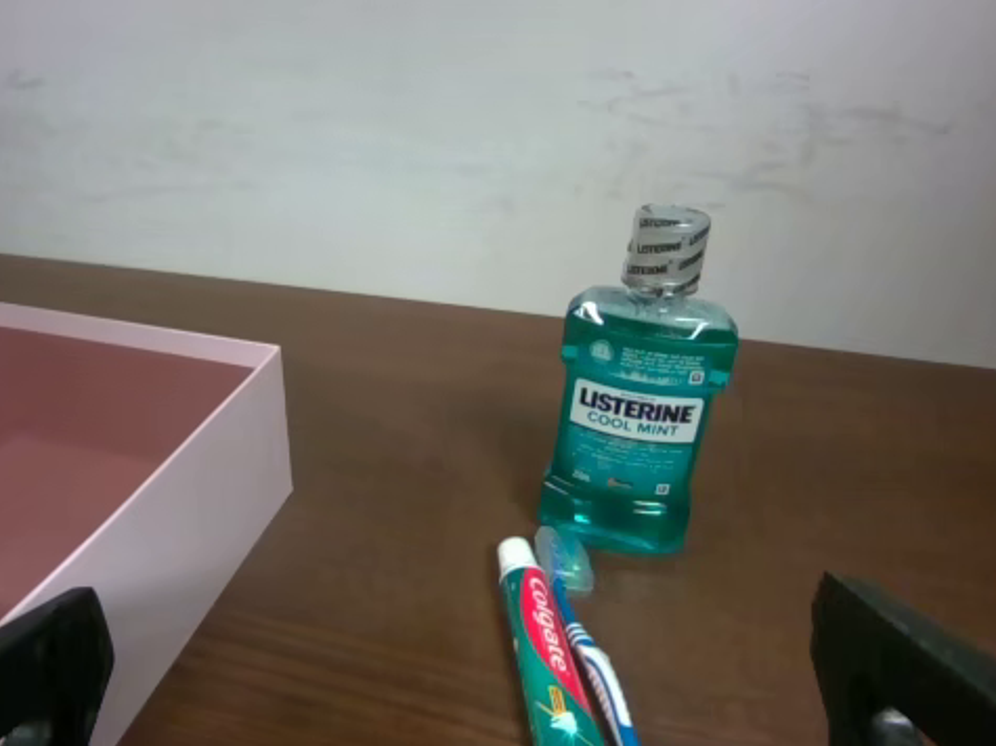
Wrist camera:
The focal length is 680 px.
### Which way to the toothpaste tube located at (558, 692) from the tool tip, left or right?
Right.

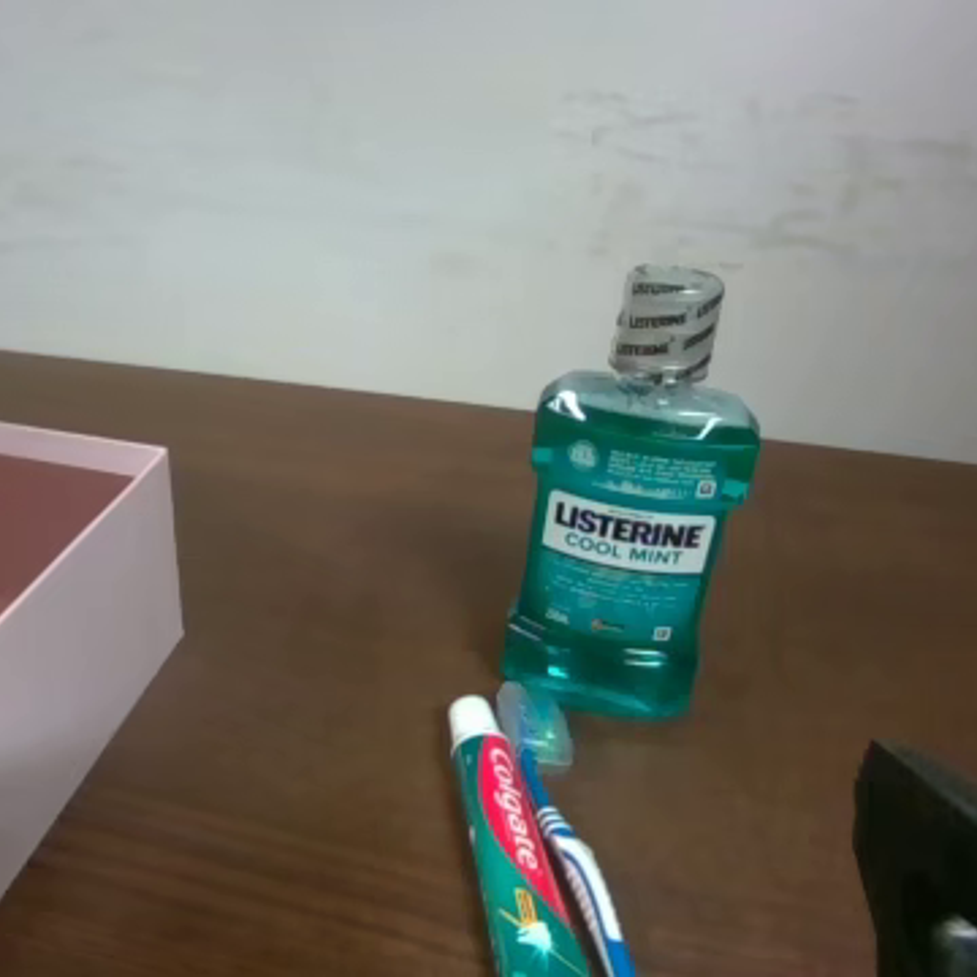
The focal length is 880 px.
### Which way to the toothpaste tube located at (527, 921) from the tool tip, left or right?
Right.

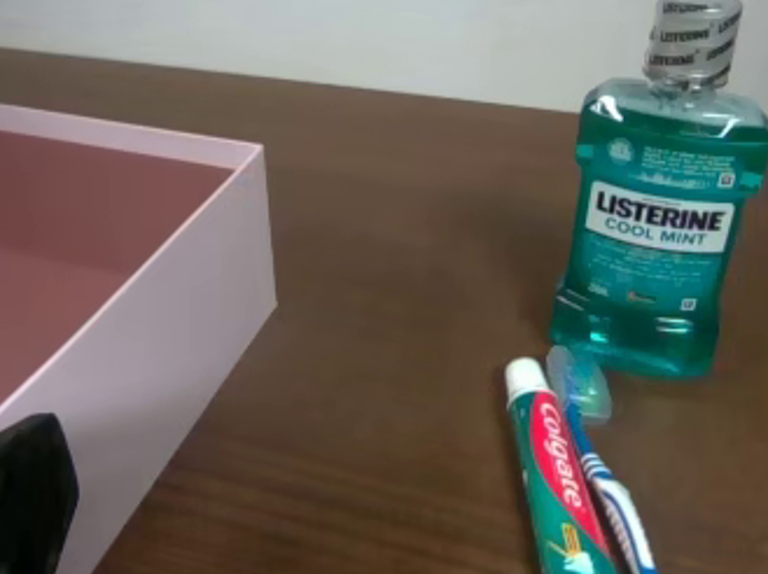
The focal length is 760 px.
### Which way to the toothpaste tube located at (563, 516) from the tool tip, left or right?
Right.

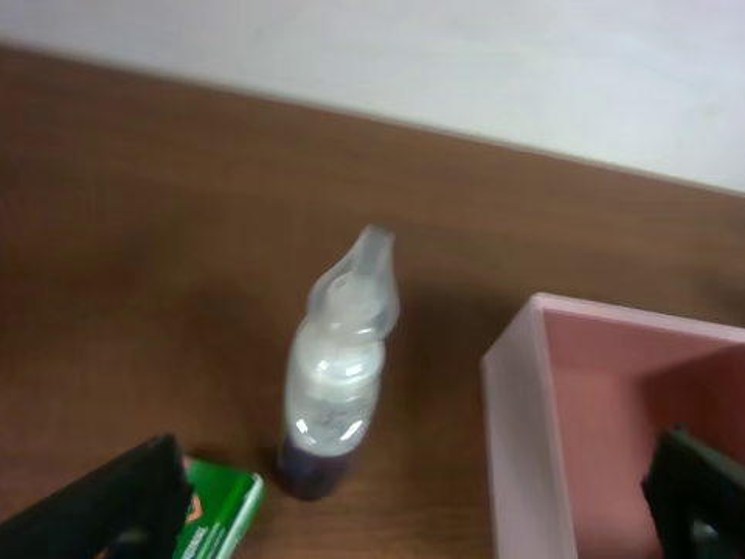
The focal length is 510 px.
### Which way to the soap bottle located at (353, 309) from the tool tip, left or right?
Left.

